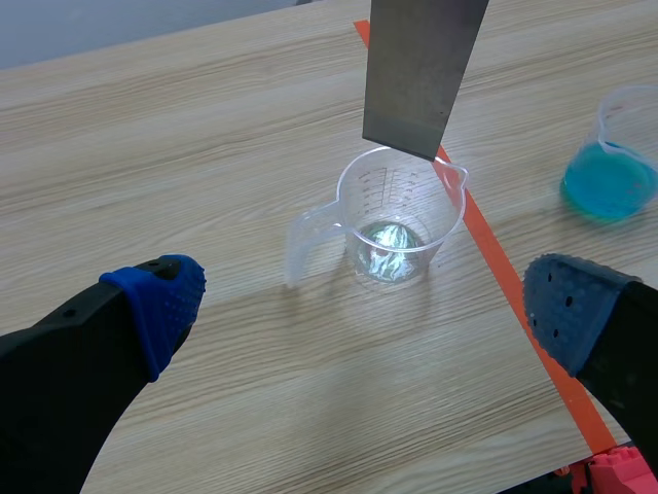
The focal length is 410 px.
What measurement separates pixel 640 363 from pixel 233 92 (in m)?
0.49

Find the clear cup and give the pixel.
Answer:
(396, 220)

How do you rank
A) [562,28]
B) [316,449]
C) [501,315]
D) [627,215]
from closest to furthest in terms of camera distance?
1. [316,449]
2. [501,315]
3. [627,215]
4. [562,28]

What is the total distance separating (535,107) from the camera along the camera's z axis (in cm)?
45.2

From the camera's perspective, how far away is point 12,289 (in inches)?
14.36

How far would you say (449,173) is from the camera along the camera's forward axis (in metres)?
0.30

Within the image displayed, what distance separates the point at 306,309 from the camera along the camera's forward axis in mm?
348

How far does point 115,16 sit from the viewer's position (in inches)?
32.51

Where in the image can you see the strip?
[422,72]

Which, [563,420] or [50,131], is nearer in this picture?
[563,420]

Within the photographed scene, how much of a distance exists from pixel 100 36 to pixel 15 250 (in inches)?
24.72

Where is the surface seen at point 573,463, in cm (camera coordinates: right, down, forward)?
(17.3, 15.0, 28.8)

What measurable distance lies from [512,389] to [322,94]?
1.201 ft

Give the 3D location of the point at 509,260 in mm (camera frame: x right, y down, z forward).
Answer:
(160, 5, 363)

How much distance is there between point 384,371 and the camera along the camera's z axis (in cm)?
32.2

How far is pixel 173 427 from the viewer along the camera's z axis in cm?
30.7

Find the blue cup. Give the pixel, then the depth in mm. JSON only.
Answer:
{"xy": [612, 170], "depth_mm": 333}

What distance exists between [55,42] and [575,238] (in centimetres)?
88.8

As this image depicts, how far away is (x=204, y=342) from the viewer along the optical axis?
1.105ft
